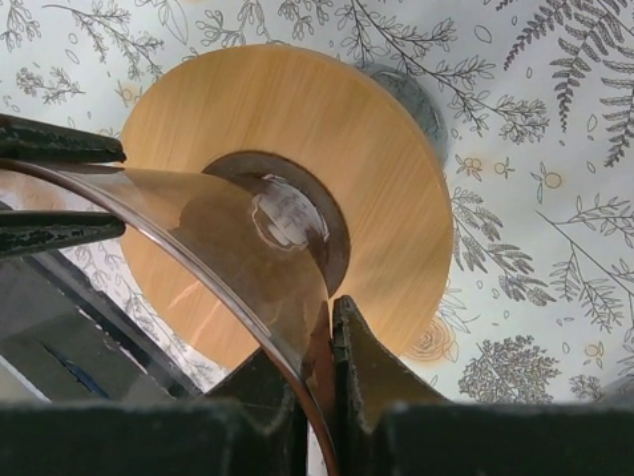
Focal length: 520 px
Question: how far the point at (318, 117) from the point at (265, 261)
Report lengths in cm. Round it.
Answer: approx. 6 cm

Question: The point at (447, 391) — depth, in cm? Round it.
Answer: approx. 34 cm

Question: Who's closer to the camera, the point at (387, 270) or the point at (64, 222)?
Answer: the point at (64, 222)

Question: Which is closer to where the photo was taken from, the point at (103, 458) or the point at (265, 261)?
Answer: the point at (103, 458)

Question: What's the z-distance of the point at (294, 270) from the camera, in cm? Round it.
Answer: approx. 12 cm

